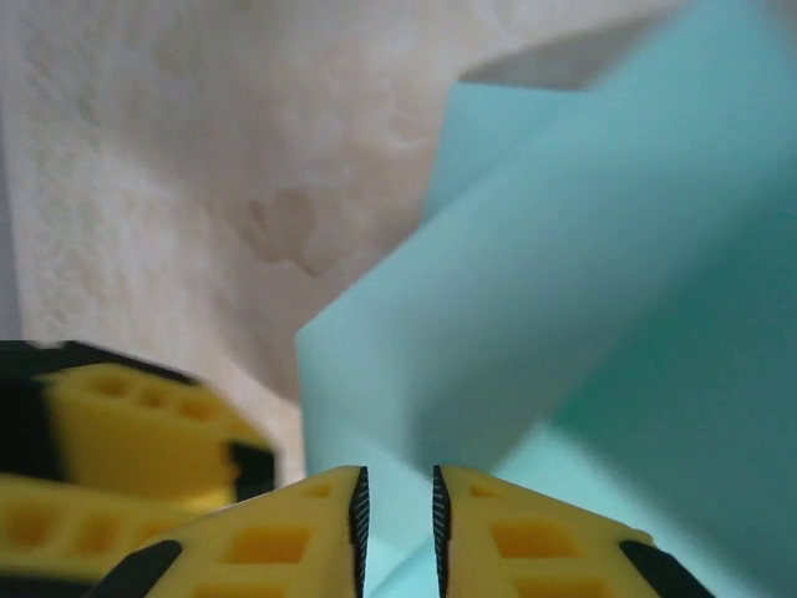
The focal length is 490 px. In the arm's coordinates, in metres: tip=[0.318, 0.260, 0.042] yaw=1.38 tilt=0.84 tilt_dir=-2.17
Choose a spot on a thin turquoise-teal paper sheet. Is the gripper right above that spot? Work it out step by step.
Thin turquoise-teal paper sheet: pixel (595, 261)
Going straight down, the gripper lands at: (490, 443)
Gap right in the picture ~ 0.022 m
Gap up in the picture ~ 0.043 m
Picture right, in the arm's axes = (cos(yaw), sin(yaw)) = (cos(1.38), sin(1.38)) = (0.190, 0.982)
Picture up, in the arm's axes = (-sin(yaw), cos(yaw)) = (-0.982, 0.190)
Move = gap right * picture right + gap up * picture up = 0.022 * (0.190, 0.982) + 0.043 * (-0.982, 0.190) = (-0.038, 0.030) m
Target = tip + move = (0.318, 0.260) + (-0.038, 0.030) = (0.280, 0.290) m
Distance to move = sqrt((-0.038)**2 + 0.030**2) = 0.048 m
Lined up (within 0.02 m)? 0.048 >= 0.02, so no
